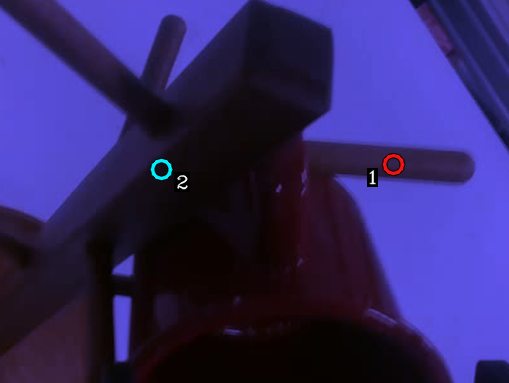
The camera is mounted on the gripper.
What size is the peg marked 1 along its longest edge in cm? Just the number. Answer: 4.3
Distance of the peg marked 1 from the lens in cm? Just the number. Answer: 20.8
